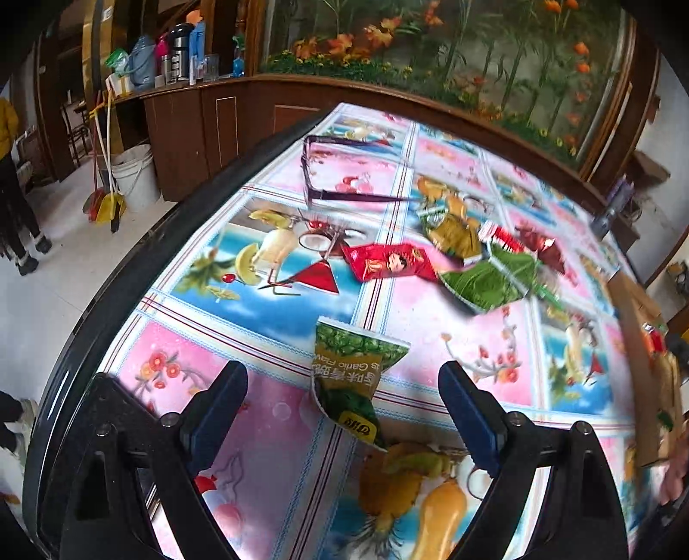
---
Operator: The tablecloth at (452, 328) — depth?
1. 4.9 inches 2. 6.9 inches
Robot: 2.
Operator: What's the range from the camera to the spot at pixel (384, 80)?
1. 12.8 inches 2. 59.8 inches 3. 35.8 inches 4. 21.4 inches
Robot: 3.
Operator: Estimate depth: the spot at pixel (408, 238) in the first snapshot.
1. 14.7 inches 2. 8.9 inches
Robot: 2.
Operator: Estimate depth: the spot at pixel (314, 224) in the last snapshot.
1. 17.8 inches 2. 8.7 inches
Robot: 2.
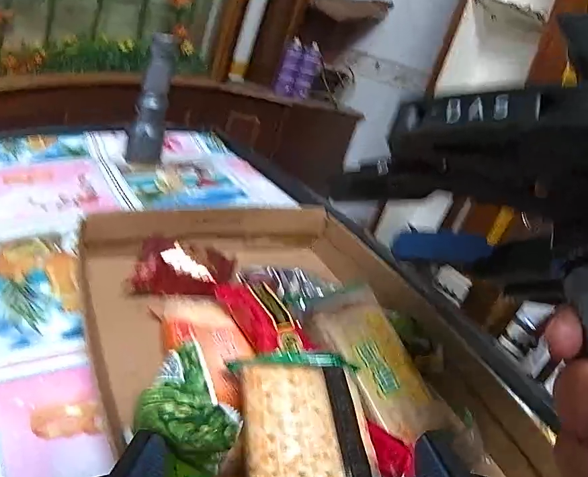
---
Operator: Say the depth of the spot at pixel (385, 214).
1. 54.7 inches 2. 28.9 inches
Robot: 1.
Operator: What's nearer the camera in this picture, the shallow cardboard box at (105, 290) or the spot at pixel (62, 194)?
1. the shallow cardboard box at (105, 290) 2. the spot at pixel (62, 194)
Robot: 1.
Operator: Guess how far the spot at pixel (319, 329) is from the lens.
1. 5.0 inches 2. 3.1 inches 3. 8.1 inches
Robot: 3.
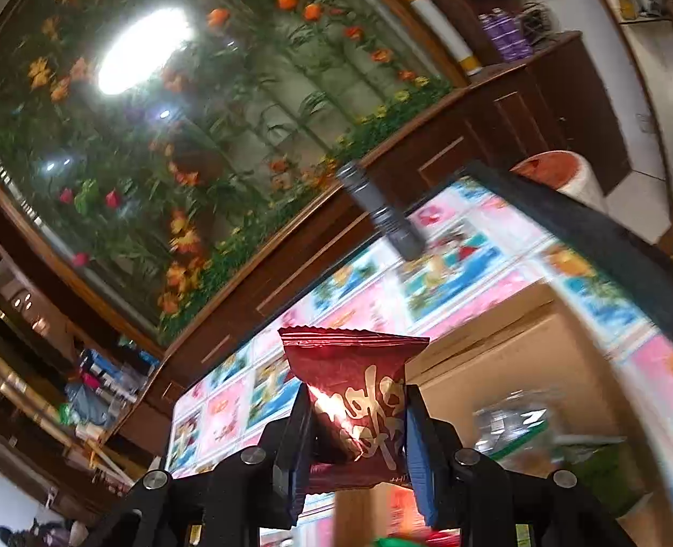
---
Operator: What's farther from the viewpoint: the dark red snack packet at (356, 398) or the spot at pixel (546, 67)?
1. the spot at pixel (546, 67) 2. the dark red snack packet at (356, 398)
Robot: 1.
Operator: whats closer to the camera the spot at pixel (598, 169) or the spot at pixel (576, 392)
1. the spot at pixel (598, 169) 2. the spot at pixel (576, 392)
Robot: 2.
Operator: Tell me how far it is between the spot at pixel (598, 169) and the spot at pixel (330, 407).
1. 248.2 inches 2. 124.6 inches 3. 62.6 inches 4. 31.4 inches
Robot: 3.
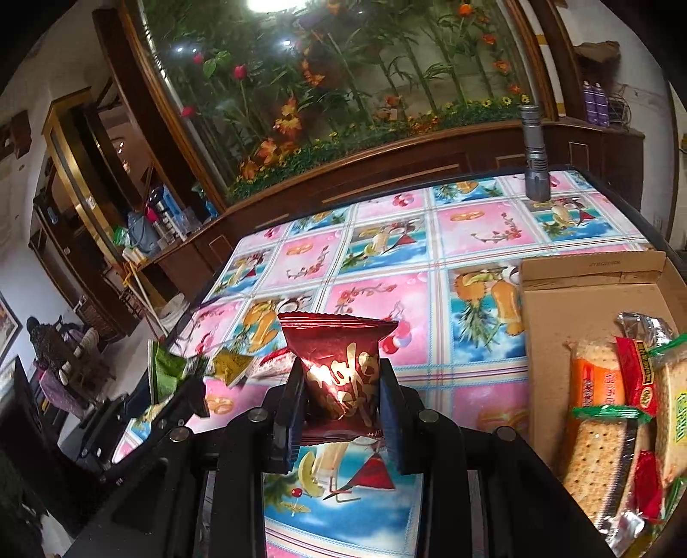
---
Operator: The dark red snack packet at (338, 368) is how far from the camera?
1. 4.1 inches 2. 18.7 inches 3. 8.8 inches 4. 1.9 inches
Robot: 1.
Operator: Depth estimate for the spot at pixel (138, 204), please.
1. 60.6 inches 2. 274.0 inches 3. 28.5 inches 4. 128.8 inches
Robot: 1.
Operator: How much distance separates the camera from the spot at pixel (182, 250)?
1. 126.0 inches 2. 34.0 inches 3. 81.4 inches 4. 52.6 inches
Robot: 4.
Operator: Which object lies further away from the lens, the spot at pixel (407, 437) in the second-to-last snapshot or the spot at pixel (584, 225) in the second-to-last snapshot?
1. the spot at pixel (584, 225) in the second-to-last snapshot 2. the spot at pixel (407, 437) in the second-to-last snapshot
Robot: 1.
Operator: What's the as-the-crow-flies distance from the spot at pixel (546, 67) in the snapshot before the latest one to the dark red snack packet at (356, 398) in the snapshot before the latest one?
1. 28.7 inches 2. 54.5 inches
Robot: 2.
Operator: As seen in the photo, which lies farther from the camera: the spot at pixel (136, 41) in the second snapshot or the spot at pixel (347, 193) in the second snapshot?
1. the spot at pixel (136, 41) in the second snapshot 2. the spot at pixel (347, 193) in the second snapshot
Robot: 1.
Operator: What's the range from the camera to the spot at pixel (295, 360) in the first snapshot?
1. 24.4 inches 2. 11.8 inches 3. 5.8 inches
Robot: 3.
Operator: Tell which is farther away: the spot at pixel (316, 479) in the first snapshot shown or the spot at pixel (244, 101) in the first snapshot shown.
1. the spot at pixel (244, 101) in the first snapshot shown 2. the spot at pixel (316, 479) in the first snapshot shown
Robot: 1.
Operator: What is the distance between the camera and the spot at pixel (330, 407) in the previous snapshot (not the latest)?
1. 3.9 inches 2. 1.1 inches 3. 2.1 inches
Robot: 1.
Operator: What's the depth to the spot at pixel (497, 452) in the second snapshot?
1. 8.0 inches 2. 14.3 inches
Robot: 1.
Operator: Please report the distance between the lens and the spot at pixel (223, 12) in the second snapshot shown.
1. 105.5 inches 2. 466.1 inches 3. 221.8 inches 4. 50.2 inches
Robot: 4.
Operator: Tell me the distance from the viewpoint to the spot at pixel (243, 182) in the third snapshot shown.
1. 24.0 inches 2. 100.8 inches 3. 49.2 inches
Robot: 3.
